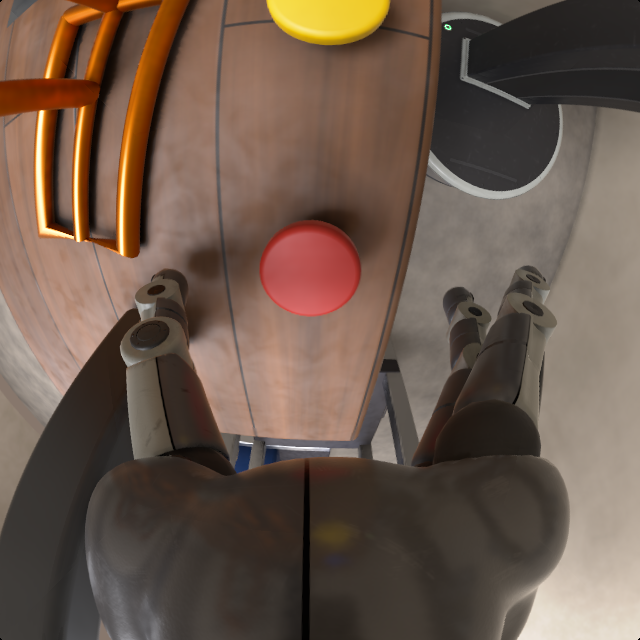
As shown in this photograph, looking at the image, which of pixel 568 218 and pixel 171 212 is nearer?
pixel 171 212

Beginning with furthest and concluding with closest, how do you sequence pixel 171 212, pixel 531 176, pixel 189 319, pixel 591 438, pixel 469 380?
pixel 591 438
pixel 531 176
pixel 189 319
pixel 171 212
pixel 469 380

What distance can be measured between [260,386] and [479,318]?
0.661 feet

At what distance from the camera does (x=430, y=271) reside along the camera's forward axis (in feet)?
3.523

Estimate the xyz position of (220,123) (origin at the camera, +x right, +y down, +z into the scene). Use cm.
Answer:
(-5.8, -11.4, 12.2)

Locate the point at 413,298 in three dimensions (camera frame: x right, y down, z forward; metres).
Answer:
(0.415, -0.095, 1.155)

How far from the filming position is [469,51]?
0.367m

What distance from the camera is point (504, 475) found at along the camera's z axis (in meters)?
0.031

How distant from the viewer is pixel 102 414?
4.34 inches

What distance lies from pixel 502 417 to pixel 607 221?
57.04 inches

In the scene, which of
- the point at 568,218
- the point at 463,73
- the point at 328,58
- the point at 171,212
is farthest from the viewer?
the point at 568,218

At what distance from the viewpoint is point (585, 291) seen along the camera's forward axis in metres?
0.837

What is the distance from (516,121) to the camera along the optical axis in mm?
482

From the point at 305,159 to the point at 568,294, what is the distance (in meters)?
1.494

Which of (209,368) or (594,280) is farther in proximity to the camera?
(594,280)

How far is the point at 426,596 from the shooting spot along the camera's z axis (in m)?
0.015

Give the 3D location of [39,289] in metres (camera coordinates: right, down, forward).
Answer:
(-0.307, -0.033, 0.182)

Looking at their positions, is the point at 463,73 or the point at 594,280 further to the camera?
the point at 594,280

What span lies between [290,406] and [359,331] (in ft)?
0.389

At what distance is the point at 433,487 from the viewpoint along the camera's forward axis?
3.1 cm

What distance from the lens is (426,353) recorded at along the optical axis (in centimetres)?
135.6

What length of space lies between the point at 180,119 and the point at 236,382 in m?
0.226

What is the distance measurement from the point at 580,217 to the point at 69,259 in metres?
1.687
